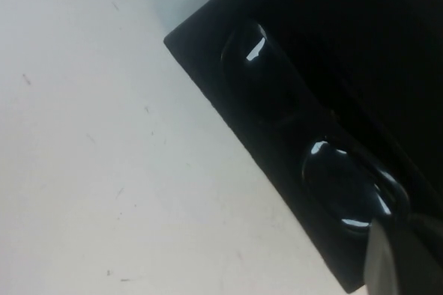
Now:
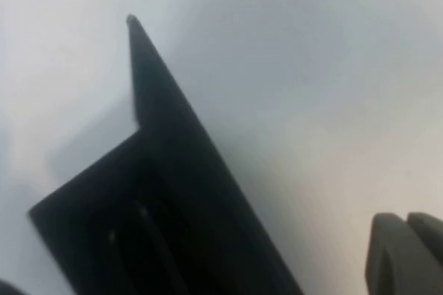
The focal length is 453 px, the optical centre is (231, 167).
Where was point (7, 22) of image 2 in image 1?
out of view
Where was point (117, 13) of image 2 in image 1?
out of view
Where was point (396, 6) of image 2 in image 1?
out of view
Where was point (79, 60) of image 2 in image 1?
out of view
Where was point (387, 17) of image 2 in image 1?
out of view
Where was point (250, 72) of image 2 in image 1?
out of view
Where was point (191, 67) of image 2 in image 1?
out of view
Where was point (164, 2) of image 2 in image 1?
out of view
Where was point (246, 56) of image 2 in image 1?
out of view
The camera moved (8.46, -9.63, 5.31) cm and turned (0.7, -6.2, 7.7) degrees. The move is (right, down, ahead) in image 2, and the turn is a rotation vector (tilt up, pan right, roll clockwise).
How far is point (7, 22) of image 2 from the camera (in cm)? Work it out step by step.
Match in image 1: out of view, so can't triangulate
Depth ≈ 26.0 cm
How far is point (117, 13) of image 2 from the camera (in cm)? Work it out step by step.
Match in image 1: out of view, so can't triangulate
Depth ≈ 23.7 cm
